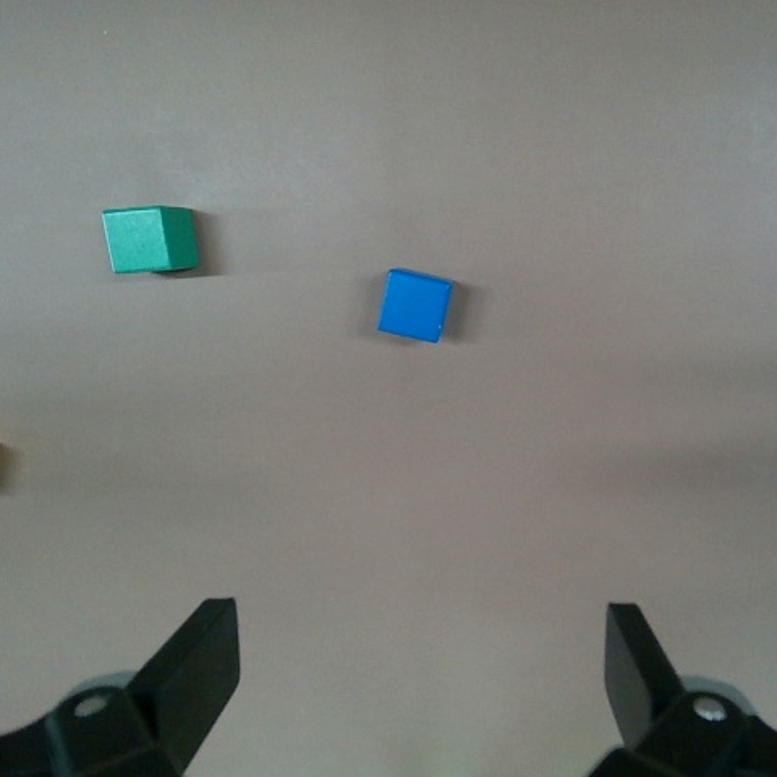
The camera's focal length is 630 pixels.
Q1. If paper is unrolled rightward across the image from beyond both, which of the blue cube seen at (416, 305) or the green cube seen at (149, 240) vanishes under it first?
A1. the green cube

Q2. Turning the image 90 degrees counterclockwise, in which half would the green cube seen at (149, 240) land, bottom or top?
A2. bottom

